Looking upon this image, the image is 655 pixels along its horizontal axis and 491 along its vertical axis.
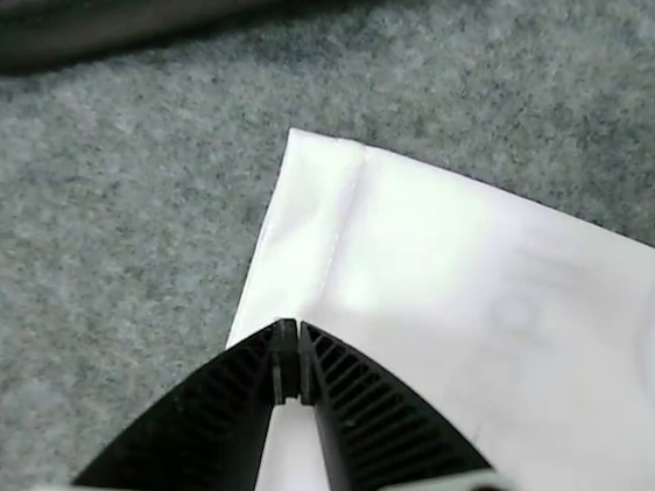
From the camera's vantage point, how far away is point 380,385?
0.103m

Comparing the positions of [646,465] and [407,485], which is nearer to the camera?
[407,485]

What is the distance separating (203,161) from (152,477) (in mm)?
83

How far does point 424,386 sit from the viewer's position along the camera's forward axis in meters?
0.137

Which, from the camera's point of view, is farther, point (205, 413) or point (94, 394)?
point (94, 394)

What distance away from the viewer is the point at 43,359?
0.138 meters

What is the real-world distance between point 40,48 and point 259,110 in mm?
56

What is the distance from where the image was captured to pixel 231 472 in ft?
0.281

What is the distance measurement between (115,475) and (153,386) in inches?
2.42

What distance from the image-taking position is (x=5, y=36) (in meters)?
0.129

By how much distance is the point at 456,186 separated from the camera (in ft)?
0.458

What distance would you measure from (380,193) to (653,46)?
84 millimetres

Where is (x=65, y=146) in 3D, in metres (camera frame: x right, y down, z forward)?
(-0.069, -0.026, 0.138)

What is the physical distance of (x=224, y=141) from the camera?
140 mm

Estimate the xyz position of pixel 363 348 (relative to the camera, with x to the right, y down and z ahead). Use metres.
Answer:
(0.009, 0.026, 0.137)

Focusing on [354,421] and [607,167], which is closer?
[354,421]

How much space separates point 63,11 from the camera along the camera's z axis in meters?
0.126

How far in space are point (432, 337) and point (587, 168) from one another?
6.1cm

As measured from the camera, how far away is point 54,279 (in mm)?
138

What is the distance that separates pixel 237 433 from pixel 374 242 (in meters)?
0.063

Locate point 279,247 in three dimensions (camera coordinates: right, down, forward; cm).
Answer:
(-1.3, 0.1, 13.8)
